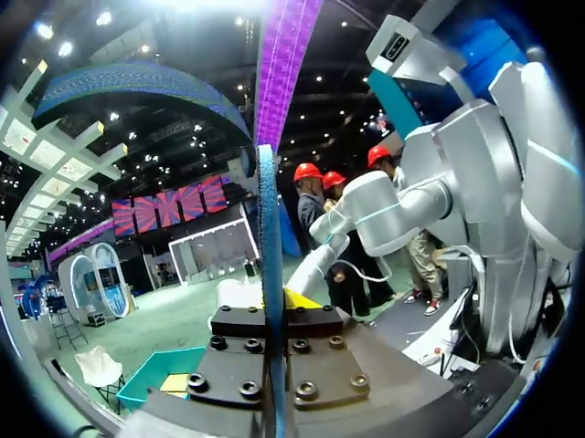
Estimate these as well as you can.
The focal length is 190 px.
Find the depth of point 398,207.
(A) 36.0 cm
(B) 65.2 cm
A
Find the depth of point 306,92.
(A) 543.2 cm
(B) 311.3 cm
A
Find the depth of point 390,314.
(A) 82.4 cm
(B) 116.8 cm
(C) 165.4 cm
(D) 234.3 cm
C
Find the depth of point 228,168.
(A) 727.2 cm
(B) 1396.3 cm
A
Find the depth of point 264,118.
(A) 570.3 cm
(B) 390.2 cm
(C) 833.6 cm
A
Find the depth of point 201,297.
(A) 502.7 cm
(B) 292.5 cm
A
